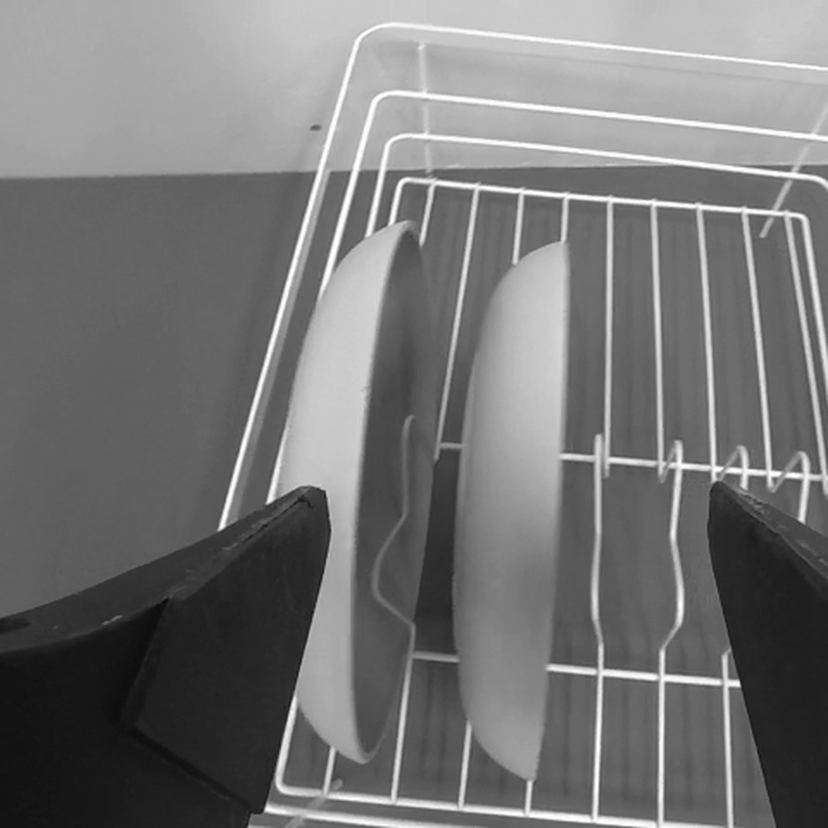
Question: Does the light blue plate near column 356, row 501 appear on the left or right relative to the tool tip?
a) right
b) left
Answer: b) left

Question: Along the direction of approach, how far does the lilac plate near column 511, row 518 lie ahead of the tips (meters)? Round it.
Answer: 0.01 m.

